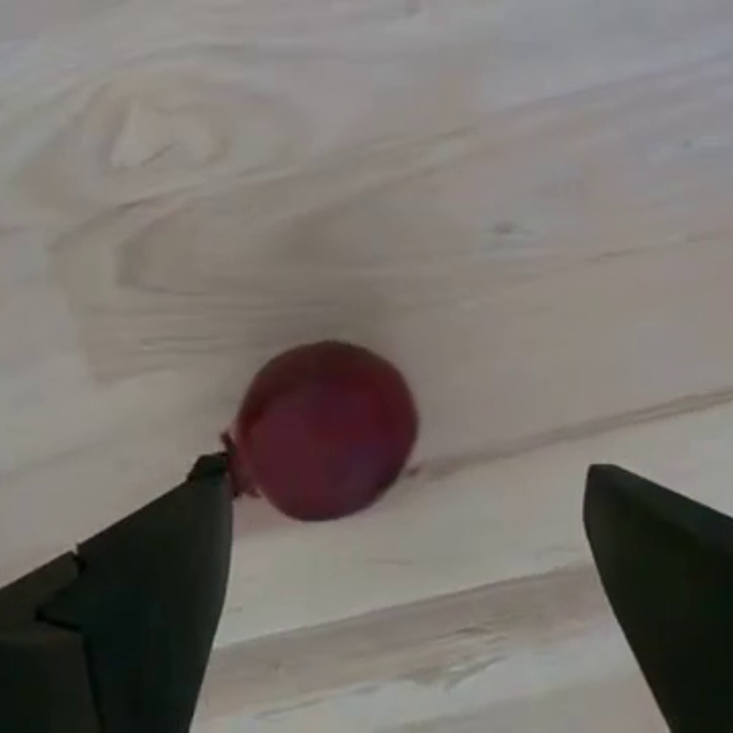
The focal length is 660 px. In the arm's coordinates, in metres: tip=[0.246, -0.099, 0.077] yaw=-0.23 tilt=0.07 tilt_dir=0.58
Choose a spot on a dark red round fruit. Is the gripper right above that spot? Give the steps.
Dark red round fruit: at (322, 426)
Spot straight below the gripper: (376, 384)
Error right in the picture ≈ -0.014 m
Error up in the picture ≈ -0.006 m
Picture right, in the arm's axes = (cos(yaw), sin(yaw)) = (cos(-0.23), sin(-0.23)) = (0.974, -0.228)
Picture up, in the arm's axes = (-sin(yaw), cos(yaw)) = (0.228, 0.974)
Move = error right × picture right + error up × picture up = -0.014 × (0.974, -0.228) + (-0.006) × (0.228, 0.974) = (-0.015, -0.003) m
New position = tip + move = (0.246, -0.099) + (-0.015, -0.003) = (0.231, -0.102) m
Length of the move = √((-0.015)² + (-0.003)²) = 0.015 m
Lined up (within 0.02 m)? 0.015 < 0.02, so yes
